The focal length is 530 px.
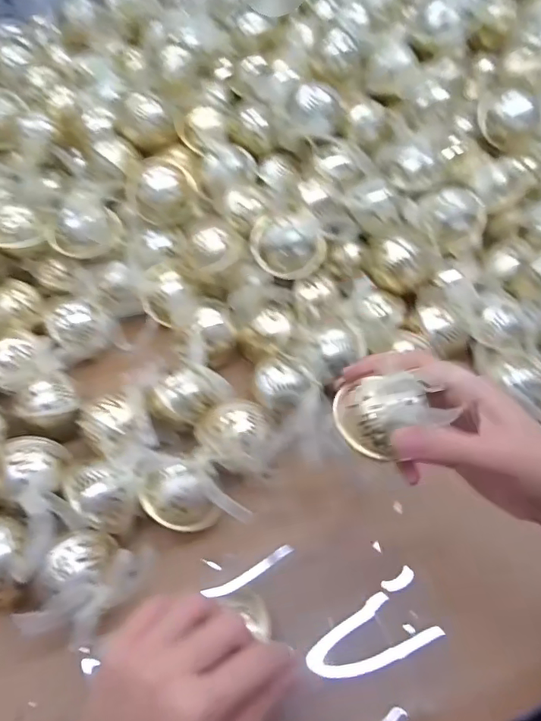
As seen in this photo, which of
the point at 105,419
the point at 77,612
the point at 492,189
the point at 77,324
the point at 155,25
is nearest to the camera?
the point at 77,612

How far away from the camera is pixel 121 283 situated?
1.546 feet

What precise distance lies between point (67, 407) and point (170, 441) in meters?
0.09

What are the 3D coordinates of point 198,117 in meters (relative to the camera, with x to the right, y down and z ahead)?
(-0.080, -0.255, 0.552)

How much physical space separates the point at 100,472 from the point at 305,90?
1.280 feet

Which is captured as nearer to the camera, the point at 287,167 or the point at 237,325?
the point at 237,325

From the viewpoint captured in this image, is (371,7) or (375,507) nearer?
(375,507)

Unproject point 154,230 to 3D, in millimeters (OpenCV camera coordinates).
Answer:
(-118, -127, 510)

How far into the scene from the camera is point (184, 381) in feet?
1.33

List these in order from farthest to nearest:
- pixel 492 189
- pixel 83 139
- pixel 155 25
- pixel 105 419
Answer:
pixel 155 25 > pixel 83 139 > pixel 492 189 > pixel 105 419

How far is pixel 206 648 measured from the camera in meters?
0.26

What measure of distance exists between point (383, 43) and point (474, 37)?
147 mm

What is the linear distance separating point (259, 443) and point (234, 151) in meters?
0.30

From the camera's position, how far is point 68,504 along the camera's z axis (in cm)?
34.5

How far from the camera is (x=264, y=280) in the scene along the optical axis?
1.569 feet

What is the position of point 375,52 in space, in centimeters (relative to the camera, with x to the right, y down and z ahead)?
(10.5, -32.0, 56.4)

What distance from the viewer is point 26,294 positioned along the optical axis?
0.45 metres

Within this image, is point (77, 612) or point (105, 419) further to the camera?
point (105, 419)

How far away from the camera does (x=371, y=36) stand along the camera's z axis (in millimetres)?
566

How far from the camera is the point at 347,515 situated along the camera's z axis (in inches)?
16.15

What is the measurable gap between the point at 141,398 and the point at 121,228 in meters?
0.20

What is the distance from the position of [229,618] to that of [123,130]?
46.4 cm

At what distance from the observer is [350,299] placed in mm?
477
